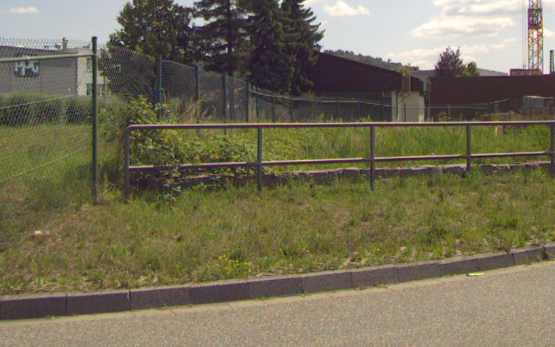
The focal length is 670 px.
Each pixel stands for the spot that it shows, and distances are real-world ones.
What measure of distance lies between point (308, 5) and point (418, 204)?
47.0 m

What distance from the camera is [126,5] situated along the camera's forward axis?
51.1 metres

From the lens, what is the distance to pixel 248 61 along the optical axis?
50.7 meters

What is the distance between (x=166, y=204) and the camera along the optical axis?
811cm

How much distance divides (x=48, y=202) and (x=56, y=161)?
2306 millimetres

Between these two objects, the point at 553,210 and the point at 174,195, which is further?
the point at 553,210

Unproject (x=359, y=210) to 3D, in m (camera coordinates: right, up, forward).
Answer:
(1.01, -0.43, 8.68)

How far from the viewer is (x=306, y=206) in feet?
28.4

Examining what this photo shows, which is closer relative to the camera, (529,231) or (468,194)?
(529,231)

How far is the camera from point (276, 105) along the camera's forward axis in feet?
194

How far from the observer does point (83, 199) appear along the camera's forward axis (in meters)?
8.07

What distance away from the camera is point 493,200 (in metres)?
9.42

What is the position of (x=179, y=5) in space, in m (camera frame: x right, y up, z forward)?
(-7.98, 13.12, 52.99)

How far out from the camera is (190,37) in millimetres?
53001

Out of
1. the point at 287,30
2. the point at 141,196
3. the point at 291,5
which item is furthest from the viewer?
the point at 291,5

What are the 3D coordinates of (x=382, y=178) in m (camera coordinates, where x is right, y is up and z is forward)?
(1.62, -0.05, 10.76)

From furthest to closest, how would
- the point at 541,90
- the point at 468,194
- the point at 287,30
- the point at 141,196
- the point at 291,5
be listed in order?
1. the point at 541,90
2. the point at 291,5
3. the point at 287,30
4. the point at 468,194
5. the point at 141,196

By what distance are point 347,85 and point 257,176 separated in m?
43.9

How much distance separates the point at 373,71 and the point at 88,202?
148 ft

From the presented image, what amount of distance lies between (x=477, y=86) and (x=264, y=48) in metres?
24.8

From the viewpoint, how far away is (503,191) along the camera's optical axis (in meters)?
10.2

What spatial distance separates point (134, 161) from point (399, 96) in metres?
47.8

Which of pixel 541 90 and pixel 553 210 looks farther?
pixel 541 90
